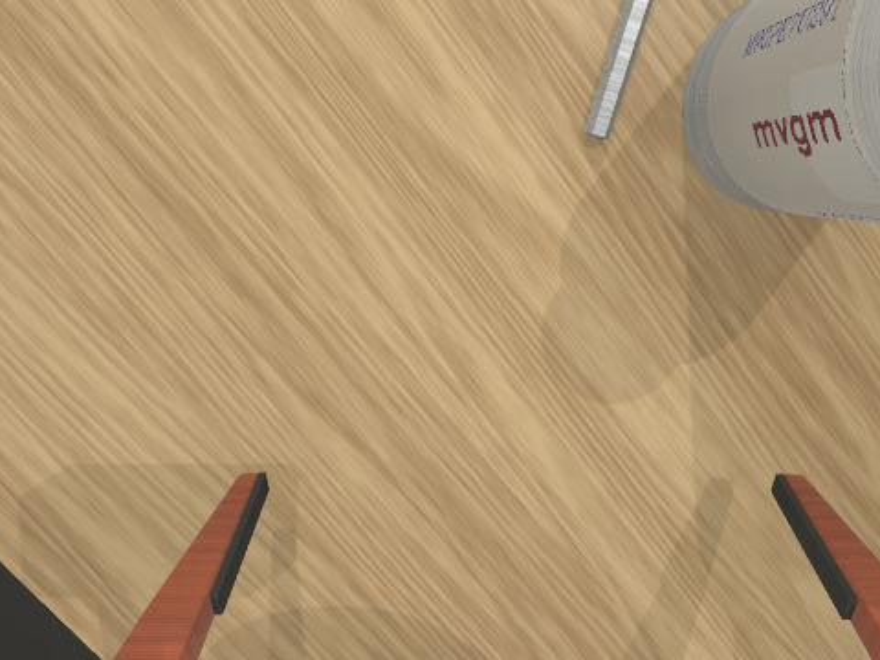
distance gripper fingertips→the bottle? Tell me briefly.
It measures 9cm.
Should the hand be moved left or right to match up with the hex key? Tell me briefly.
Right, that's it.
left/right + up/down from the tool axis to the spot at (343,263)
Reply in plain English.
Needs 4cm to the left and 4cm up to point at the spot at (343,263).
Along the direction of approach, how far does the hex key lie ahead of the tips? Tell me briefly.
Around 4cm forward.
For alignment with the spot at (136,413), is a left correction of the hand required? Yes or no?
Yes.
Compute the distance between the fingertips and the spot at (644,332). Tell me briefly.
It measures 5cm.
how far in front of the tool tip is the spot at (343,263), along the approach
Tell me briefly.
Roughly 3cm.
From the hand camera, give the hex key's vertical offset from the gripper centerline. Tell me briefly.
Approximately 8cm up.
